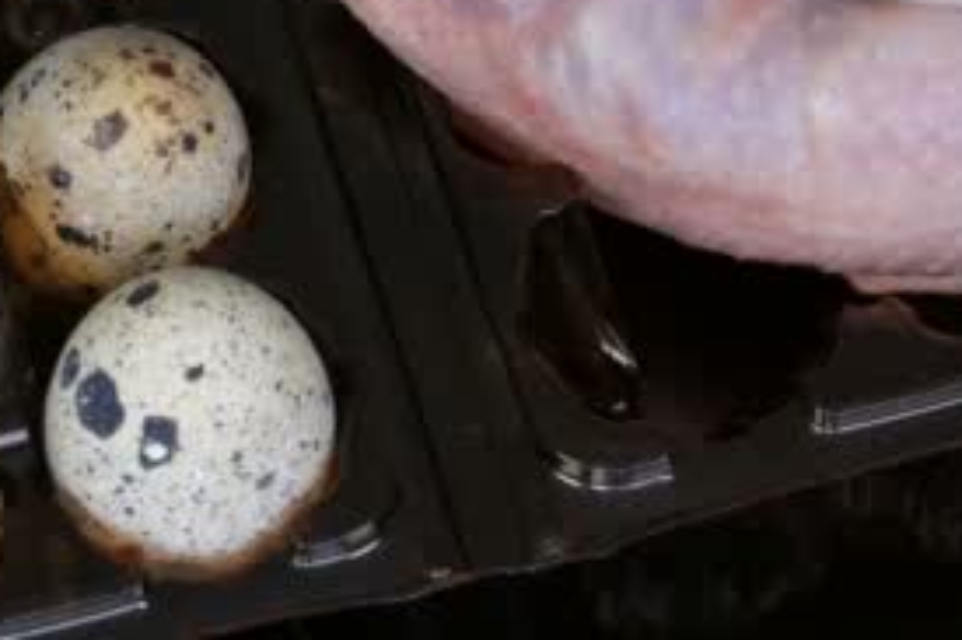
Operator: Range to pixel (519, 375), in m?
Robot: 0.472 metres
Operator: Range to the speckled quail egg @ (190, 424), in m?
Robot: 0.449 metres
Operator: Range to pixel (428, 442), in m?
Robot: 0.468 metres
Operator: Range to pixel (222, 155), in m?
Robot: 0.472 metres
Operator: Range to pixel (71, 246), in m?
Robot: 0.472 metres
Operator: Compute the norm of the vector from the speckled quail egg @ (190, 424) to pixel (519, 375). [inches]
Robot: 1.5 inches
